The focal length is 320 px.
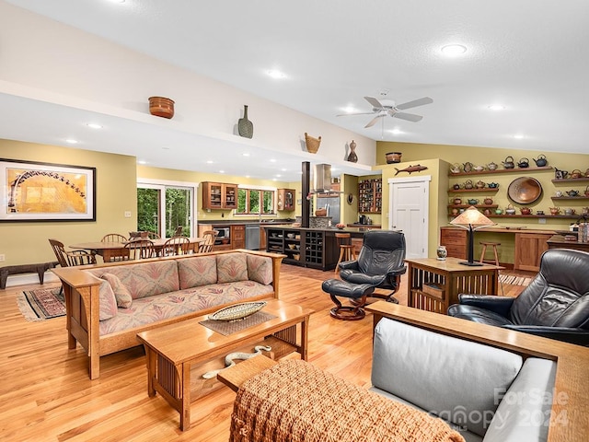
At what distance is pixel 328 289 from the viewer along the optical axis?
386 cm

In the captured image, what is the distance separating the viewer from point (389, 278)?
405 centimetres

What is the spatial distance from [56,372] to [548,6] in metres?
4.30

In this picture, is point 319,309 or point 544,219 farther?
point 544,219

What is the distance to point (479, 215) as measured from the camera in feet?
12.0

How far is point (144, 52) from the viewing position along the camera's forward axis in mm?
3957

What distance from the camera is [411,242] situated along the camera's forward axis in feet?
25.9

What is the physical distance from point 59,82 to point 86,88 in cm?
25

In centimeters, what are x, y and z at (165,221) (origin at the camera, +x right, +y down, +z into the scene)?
(-351, 1, 874)

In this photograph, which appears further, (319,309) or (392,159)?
(392,159)

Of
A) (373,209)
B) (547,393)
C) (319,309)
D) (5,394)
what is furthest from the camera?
(373,209)

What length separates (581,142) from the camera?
5.29 metres

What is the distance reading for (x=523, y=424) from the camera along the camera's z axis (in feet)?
2.84

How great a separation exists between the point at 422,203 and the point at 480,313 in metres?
5.45

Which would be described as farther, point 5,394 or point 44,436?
point 5,394

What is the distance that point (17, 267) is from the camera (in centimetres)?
510

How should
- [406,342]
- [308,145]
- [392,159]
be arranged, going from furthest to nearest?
[392,159], [308,145], [406,342]

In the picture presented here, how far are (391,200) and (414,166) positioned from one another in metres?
1.03

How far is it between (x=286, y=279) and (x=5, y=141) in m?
5.15

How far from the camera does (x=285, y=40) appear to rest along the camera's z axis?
3.14m

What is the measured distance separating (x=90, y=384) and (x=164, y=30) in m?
3.24

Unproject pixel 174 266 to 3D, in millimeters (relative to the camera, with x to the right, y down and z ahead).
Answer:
(-1321, 501, 3547)

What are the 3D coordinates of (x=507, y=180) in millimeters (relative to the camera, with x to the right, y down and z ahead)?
(4913, -923, 7438)
